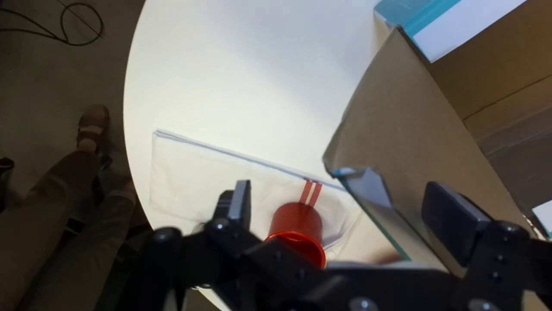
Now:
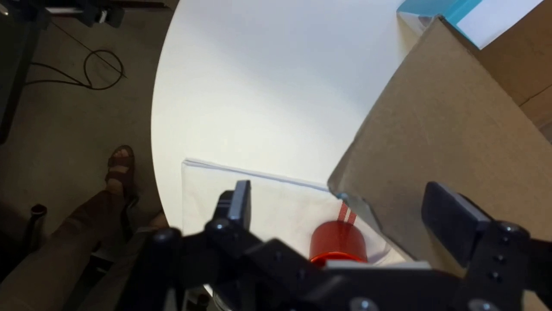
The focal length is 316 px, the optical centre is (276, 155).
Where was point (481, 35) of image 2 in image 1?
[434, 49]
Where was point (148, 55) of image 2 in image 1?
[130, 15]
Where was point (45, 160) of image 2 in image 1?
[15, 113]
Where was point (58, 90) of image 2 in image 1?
[31, 41]
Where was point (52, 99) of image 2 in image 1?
[24, 50]
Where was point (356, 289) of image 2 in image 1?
on the gripper
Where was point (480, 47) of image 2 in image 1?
[431, 61]
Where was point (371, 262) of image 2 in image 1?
[325, 244]
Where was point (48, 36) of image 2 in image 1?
out of view
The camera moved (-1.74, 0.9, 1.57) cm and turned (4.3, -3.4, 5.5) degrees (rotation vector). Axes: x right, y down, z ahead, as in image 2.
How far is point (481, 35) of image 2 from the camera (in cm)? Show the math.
In image 1: (434, 49)
Lens distortion: small
With the camera's turn undone = (434, 49) rotated by (-4.3, 3.4, -5.5) degrees = (444, 56)
Shift in x = 444 - 481 = -37 px
Pixels from centre = 444 - 276 = 168 px
Depth = (focal length * move right - pixels from centre * move ahead) / shift = (316 * (-1.74) - 168 * 1.57) / (-37) = (-549.84 - 263.76) / (-37) = -813.6 / (-37) = 22.0 cm
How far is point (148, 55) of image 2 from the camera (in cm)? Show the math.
In image 1: (130, 15)
Lens distortion: small
With the camera's turn undone = (130, 15) rotated by (-4.3, 3.4, -5.5) degrees = (145, 58)
Shift in x = 145 - 148 = -3 px, too small to triangulate
Depth: about 126.1 cm
